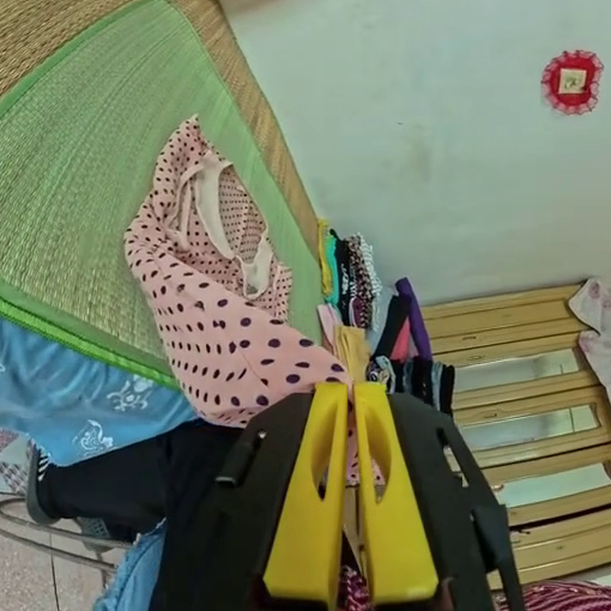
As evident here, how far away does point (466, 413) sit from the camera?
2.118 metres

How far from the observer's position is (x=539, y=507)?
5.042 feet

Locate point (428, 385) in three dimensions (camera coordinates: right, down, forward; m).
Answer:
(0.656, 0.409, 1.679)

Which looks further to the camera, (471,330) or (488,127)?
(471,330)

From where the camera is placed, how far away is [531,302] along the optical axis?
232.7cm

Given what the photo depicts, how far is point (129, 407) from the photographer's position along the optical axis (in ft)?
1.477

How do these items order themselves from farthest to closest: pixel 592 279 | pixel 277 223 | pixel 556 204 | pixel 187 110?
pixel 592 279, pixel 556 204, pixel 277 223, pixel 187 110

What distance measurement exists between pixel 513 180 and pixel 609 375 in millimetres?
1576

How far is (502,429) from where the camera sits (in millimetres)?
1997

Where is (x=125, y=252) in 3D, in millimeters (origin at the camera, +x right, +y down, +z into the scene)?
(-256, -86, 455)

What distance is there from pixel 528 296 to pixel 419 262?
103.9cm

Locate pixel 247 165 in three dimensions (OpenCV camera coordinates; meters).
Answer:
(-0.179, -0.424, 0.997)

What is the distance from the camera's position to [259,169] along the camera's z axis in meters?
1.093

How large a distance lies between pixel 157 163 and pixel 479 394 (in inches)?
93.13

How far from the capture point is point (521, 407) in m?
1.994

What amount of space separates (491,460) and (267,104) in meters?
2.425

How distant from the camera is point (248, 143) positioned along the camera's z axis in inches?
40.83

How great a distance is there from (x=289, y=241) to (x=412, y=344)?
1188 mm

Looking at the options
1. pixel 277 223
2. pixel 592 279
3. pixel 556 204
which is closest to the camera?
pixel 277 223

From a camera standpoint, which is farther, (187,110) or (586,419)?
(586,419)

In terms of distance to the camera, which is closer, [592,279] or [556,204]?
[556,204]

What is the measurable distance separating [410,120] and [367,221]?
64.5cm

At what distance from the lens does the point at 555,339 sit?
6.892 ft
